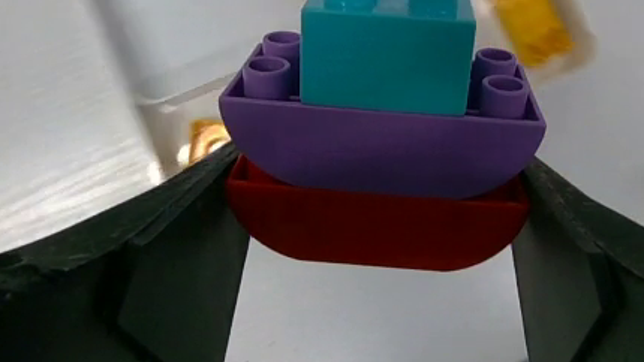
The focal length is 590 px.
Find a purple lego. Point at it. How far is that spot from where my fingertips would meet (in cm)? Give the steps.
Where the fingertips would meet: at (380, 161), depth: about 14.9 cm
Purple lego: at (325, 148), depth: about 11.7 cm
Ahead = object depth - fingertip depth = 11.7 - 14.9 = -3.2 cm
Right of the fingertips: about -1.0 cm
Down from the fingertips: about -0.6 cm
Total distance = sqrt(ahead^2 + right^2 + down^2) = sqrt((-3.2)^2 + (-1.0)^2 + (-0.6)^2) = 3.4 cm
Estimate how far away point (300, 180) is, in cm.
12.2
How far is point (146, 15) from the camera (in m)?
0.34
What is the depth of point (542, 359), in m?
0.11
